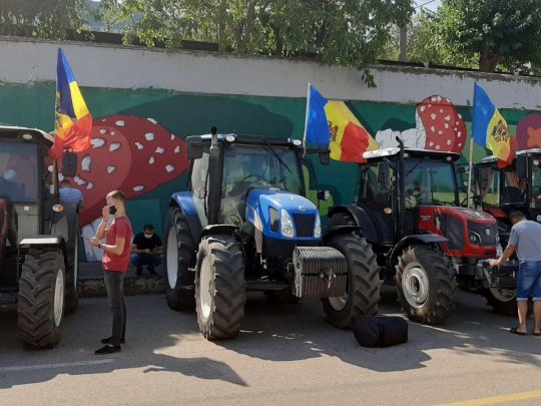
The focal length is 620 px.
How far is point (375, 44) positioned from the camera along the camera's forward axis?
13391 millimetres

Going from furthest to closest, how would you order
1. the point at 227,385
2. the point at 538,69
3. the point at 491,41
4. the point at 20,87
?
the point at 538,69 > the point at 491,41 > the point at 20,87 > the point at 227,385

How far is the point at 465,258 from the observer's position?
8.41 m

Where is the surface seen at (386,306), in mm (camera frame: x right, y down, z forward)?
(1760, 1570, 9305)

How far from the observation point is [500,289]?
812 cm

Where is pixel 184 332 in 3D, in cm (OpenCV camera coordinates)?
(-102, 154, 744)

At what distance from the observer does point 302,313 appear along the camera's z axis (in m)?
8.58

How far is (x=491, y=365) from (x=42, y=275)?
453cm

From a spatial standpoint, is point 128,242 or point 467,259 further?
point 467,259

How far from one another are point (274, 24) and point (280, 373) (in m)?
9.52

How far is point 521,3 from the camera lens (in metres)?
20.5

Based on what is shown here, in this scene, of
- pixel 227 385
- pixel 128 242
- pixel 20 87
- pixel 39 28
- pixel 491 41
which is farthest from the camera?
pixel 491 41

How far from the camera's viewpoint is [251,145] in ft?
27.0

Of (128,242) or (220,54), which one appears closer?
(128,242)

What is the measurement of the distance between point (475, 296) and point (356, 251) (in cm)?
426

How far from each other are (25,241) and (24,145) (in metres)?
1.35

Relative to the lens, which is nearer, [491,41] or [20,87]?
[20,87]

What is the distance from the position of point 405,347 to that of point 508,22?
17.2 meters

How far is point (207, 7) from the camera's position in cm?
1331

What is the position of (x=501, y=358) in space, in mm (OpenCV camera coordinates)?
(2380, 1602, 6242)

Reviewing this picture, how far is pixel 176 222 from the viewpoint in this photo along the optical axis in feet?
28.6

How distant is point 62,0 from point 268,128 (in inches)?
214

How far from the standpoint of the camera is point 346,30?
42.4ft
